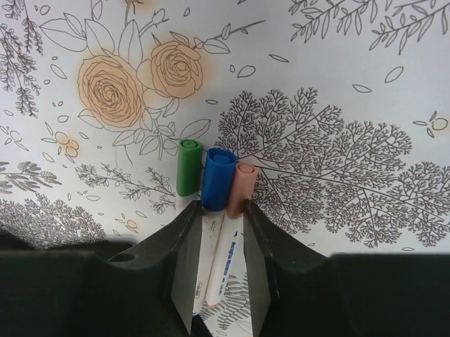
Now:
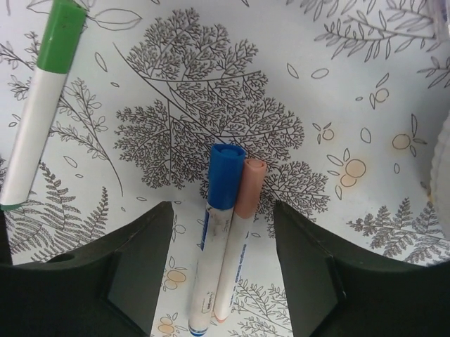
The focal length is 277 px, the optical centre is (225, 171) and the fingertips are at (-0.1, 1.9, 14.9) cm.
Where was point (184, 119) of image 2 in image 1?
[282, 176]
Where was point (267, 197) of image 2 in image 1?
[400, 210]
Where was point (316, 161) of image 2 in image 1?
[440, 156]
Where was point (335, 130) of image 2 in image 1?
[446, 117]
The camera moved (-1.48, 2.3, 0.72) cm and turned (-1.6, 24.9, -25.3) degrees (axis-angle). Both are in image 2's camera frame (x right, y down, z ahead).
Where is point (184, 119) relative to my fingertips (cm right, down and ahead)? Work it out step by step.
Match in image 1: (282, 176)
Lens distortion: small
Without the rotation = (282, 176) rotated by (1.6, -24.9, 25.3) degrees = (158, 166)
Parallax in y = 166 − 119 = 47 px
Pixels from centre = 166 − 171 = -5 px
Depth = (focal length × move down − pixels from centre × move ahead) / parallax = (277 × 2.3 − (-5) × 0.72) / 47 = (637.1 − (-3.6)) / 47 = 640.7 / 47 = 13.6 cm
Right of the camera = (x − centre x) × depth / focal length = (184 − 225) × 13.6 / 277 = -2.0 cm
Down from the camera = (y − centre y) × depth / focal length = (119 − 171) × 13.6 / 277 = -2.6 cm
Offset = (right, down, depth) − fingertips = (-2.0, -2.6, 13.6) − (-0.1, 1.9, 14.9) = (-1.9, -4.5, -1.3) cm
Would the fingertips close on that exact spot? no
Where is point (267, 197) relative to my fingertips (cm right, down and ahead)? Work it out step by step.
Match in image 1: (400, 210)
Lens distortion: small
Without the rotation = (400, 210) rotated by (1.6, -24.9, 25.3) degrees = (238, 235)
Parallax in y = 235 − 197 = 38 px
Pixels from centre = 235 − 171 = 64 px
Depth = (focal length × move down − pixels from centre × move ahead) / parallax = (277 × 2.3 − 64 × 0.72) / 38 = (637.1 − 46.08) / 38 = 591.02 / 38 = 15.6 cm
Right of the camera = (x − centre x) × depth / focal length = (267 − 225) × 15.6 / 277 = 2.4 cm
Down from the camera = (y − centre y) × depth / focal length = (197 − 171) × 15.6 / 277 = 1.5 cm
Offset = (right, down, depth) − fingertips = (2.4, 1.5, 15.6) − (-0.1, 1.9, 14.9) = (2.5, -0.4, 0.7) cm
Would the fingertips close on that exact spot? maybe
